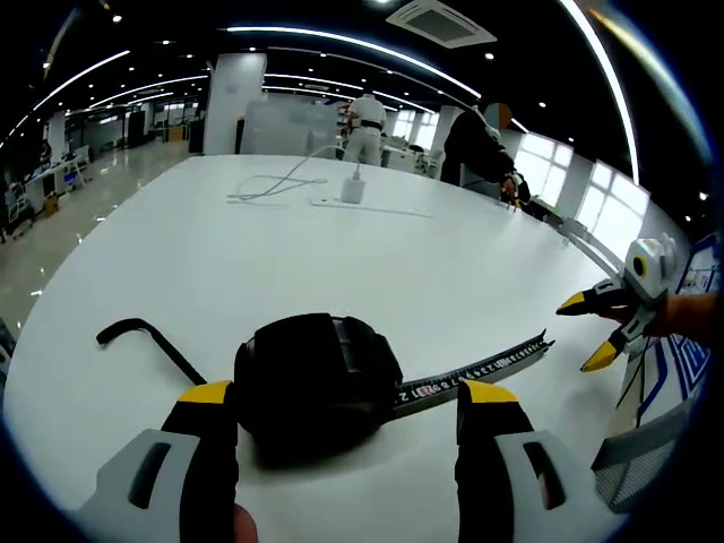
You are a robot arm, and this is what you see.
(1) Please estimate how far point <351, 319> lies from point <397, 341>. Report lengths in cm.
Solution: About 12 cm
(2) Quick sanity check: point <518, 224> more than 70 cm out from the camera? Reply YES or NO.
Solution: YES
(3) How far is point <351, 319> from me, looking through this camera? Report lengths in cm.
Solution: About 11 cm
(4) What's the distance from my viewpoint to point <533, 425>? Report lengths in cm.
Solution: About 15 cm
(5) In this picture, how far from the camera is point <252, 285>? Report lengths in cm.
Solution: About 23 cm
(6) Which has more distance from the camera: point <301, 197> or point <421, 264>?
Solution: Point <301, 197>
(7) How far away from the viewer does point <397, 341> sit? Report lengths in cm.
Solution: About 21 cm
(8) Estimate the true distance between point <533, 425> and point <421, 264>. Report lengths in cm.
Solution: About 27 cm
